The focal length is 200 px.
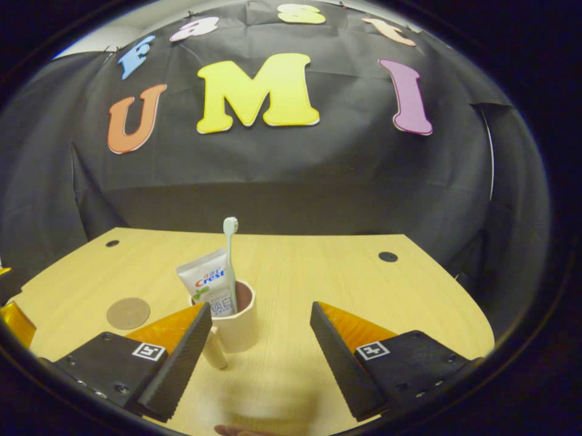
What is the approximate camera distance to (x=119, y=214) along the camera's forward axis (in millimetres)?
562

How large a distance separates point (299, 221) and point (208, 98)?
525 millimetres

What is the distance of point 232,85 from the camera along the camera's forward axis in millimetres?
438

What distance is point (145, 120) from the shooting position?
462mm

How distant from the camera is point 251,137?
19.29 inches

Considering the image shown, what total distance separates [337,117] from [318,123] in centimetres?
5.9

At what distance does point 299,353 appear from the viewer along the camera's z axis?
0.676 feet

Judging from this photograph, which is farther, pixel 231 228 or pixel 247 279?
pixel 247 279

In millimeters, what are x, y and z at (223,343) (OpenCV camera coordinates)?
(-74, 173, 177)

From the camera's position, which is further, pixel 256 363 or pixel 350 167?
pixel 350 167

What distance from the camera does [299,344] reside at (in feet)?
0.73

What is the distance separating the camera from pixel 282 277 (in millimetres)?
388

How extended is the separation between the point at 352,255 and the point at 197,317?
433mm

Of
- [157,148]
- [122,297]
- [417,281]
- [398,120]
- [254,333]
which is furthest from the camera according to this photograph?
[157,148]

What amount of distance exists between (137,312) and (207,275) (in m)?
0.25

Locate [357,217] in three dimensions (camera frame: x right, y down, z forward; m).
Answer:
(0.202, -0.002, 0.564)

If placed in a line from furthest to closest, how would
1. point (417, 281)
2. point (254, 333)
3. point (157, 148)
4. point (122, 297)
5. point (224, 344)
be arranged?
point (157, 148) > point (417, 281) > point (122, 297) > point (254, 333) > point (224, 344)

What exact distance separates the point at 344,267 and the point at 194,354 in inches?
15.42

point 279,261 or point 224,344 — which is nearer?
point 224,344

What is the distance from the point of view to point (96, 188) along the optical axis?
0.51 meters

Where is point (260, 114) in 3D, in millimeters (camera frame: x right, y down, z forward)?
(-74, -331, 470)

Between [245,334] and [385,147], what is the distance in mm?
565

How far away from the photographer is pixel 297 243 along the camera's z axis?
0.54 metres
